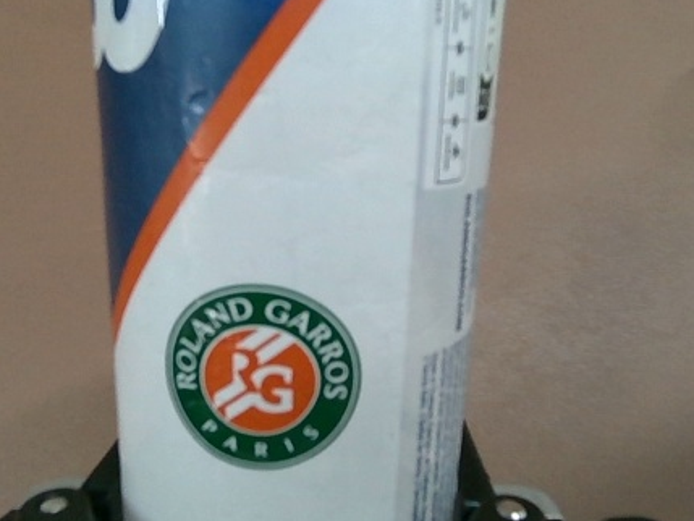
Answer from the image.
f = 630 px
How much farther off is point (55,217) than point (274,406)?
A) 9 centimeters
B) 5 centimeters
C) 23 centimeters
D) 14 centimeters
C) 23 centimeters
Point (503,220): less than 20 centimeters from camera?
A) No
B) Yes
A) No
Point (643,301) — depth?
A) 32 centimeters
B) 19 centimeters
A) 32 centimeters
